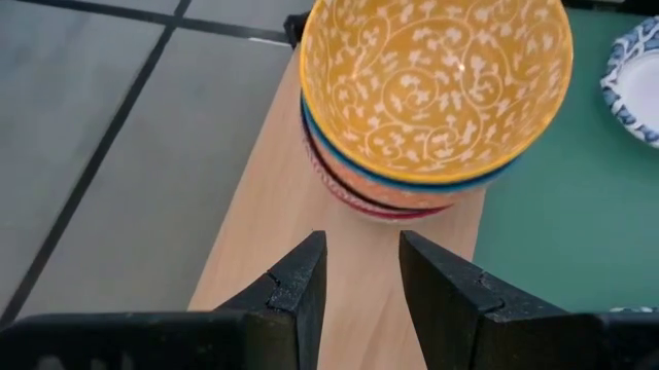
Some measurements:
Find the left/right offset of the light blue bowl at <484, 179> relative to the tips of the gripper. Report lengths in inches. Reply in plain English.

Just about 2 inches to the right.

Should the arm shift up or down, in the image from its camera, to be aimed at the light blue bowl at <484, 179>? Reply in plain English.

Should be up.

If the gripper moves 3.6 inches in the direction it points, is it still short of the light blue bowl at <484, 179>, or not?

no

